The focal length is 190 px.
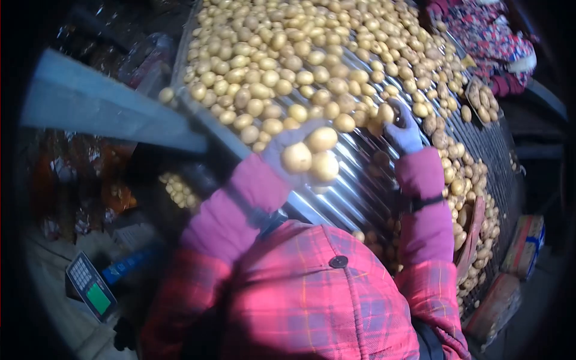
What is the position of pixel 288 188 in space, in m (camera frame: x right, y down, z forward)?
(-0.010, 0.015, 0.301)

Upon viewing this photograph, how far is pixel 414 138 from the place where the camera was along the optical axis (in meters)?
0.28

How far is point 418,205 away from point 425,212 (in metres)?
0.02

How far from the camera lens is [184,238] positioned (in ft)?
0.80

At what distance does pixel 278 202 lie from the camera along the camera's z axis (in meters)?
0.30

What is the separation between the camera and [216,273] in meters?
0.21

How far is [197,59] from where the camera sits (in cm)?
38.4

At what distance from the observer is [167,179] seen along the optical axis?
0.70 meters

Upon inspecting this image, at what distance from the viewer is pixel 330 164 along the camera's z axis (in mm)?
289

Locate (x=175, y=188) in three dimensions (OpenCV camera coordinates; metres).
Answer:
(-0.529, 0.039, 0.693)

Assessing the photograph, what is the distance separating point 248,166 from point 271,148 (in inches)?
1.74

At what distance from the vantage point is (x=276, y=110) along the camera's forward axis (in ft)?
1.30

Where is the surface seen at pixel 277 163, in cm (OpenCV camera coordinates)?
(-2.7, -2.4, 28.5)

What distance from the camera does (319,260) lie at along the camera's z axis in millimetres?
192
